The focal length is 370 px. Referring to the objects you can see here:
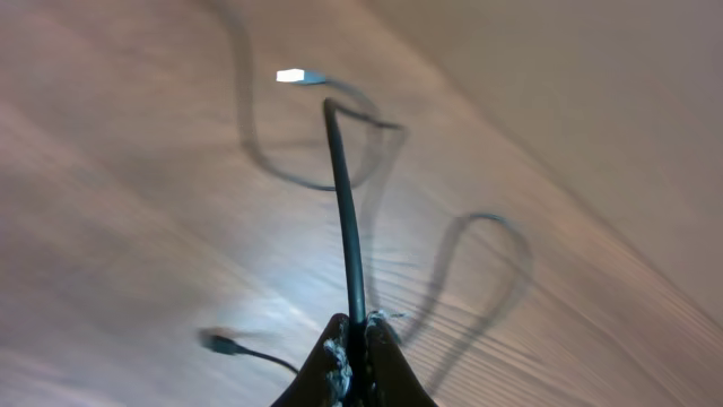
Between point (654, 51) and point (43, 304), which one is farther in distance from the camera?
point (654, 51)

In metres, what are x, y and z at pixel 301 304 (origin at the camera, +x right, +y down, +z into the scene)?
(-0.069, 0.112, 0.411)

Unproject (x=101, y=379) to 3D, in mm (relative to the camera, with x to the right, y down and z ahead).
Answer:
(-243, 162, 337)

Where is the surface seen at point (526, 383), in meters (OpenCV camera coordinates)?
(0.227, 0.247, 0.502)

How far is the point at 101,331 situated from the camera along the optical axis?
13.47 inches

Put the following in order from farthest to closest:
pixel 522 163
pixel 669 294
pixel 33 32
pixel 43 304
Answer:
pixel 669 294 > pixel 522 163 > pixel 33 32 > pixel 43 304

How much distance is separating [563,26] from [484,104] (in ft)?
0.541

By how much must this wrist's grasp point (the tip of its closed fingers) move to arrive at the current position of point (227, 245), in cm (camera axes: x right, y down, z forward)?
(-14.3, 1.0, 29.7)

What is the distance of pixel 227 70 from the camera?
41.9 centimetres

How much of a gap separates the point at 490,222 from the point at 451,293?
119 millimetres

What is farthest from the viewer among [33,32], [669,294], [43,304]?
[669,294]

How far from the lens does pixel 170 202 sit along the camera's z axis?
1.242ft

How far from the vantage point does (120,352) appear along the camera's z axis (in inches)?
13.59

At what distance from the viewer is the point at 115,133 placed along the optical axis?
370 mm

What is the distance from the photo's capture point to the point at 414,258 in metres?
0.469

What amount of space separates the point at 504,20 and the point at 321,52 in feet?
0.724

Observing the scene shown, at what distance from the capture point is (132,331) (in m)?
0.351

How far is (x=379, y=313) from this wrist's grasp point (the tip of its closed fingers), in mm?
360

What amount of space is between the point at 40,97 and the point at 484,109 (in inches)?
20.91

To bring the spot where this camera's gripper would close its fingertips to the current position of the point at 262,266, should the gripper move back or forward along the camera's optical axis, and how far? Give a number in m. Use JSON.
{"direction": "forward", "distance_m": 0.306}

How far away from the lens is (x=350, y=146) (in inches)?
18.11

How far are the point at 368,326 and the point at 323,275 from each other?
347 millimetres

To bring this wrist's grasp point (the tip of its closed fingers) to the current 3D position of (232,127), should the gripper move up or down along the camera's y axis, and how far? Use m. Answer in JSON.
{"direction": "up", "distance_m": 0.121}

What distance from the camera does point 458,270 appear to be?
19.27 inches

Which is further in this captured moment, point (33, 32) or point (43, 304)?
point (33, 32)

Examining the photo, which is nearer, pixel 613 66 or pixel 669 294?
pixel 613 66

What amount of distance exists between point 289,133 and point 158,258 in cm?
19.4
